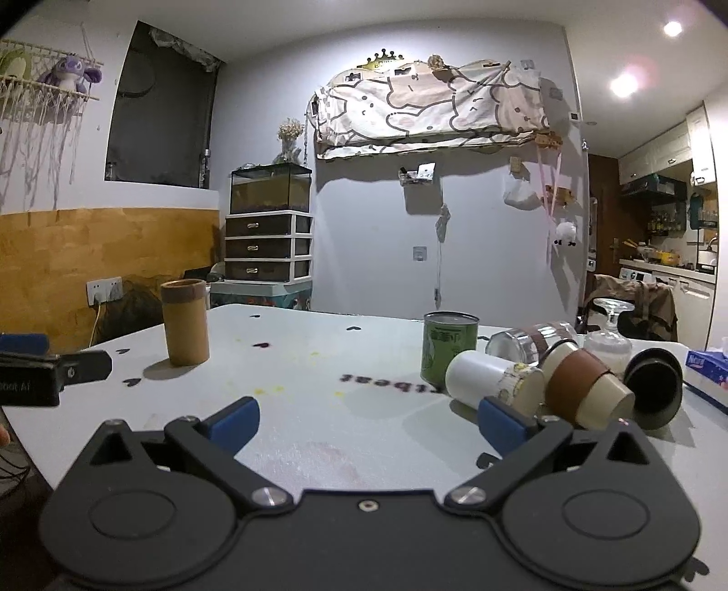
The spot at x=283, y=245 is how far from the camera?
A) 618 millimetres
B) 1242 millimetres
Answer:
B) 1242 millimetres
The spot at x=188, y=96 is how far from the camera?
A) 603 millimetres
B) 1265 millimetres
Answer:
B) 1265 millimetres
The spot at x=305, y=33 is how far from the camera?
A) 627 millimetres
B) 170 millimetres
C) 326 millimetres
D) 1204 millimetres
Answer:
D) 1204 millimetres
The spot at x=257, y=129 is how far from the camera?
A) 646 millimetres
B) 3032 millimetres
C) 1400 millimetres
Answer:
C) 1400 millimetres
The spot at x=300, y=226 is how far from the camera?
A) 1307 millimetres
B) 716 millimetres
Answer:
A) 1307 millimetres
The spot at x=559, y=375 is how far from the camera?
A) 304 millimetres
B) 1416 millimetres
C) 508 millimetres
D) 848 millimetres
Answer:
A) 304 millimetres
